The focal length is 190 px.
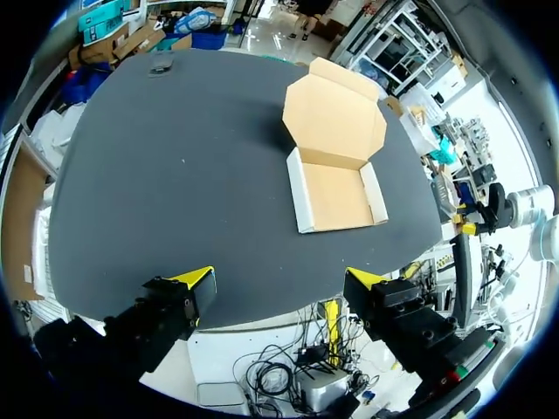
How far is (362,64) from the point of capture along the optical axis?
7.271 ft

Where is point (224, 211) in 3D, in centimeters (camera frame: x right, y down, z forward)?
(-8.3, 1.0, 26.1)

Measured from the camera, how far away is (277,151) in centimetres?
33.6

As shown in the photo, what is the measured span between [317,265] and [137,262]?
276 millimetres

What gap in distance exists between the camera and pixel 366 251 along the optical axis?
13.27 inches

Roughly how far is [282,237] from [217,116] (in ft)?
0.844

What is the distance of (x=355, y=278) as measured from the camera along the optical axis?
3.41 inches

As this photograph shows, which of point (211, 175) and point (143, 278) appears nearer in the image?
point (143, 278)

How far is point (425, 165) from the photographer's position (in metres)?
1.162

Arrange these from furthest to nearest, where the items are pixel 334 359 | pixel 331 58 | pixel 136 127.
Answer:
pixel 331 58
pixel 334 359
pixel 136 127

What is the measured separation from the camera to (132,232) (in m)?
0.195

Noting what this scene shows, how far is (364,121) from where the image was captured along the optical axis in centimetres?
33.6

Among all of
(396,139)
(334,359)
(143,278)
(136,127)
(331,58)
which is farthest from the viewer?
(331,58)

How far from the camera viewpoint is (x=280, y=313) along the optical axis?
240 mm

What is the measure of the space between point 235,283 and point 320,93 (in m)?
0.333

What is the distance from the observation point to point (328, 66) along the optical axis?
0.849ft

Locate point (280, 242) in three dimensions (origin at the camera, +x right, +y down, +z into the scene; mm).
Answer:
(0, 57, 278)

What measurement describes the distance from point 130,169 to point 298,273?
1.041ft

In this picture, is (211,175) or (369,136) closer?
(211,175)

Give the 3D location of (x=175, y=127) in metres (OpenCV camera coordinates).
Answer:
(-0.192, -0.142, 0.273)

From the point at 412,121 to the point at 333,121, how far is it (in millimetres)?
1159

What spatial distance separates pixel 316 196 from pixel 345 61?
3.313m
